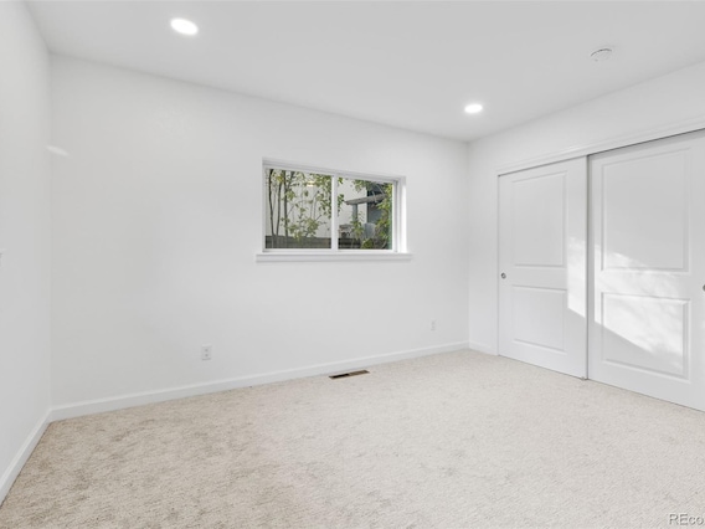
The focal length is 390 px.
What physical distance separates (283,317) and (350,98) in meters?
1.99

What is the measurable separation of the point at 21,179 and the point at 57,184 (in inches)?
22.8

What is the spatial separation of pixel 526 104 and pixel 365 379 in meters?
2.85

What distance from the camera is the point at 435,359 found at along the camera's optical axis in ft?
13.5

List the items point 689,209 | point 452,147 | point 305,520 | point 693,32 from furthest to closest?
point 452,147
point 689,209
point 693,32
point 305,520

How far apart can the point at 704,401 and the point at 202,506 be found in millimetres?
3305

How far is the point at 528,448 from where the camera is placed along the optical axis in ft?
7.19

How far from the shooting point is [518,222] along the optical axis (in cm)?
404

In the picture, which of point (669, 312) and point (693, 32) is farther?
point (669, 312)

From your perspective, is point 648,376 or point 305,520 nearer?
point 305,520

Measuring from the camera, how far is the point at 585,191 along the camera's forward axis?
3425 mm

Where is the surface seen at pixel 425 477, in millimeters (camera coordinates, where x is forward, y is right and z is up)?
(1909, 359, -1051)

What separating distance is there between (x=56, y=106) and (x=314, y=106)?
1910mm

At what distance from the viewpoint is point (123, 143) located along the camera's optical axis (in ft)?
9.10

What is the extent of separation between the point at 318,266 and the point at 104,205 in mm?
1744

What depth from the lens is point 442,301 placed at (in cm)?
440

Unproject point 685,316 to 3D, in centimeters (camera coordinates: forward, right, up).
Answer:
(283, 244, -38)

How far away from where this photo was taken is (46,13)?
218cm

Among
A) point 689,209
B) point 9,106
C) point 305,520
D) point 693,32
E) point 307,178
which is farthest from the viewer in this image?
point 307,178

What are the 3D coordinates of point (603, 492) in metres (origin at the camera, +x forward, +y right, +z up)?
(1.79, 1.16, -1.05)

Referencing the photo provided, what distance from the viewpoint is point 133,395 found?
9.22ft

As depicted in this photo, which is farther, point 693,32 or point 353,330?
point 353,330

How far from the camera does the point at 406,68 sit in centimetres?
281
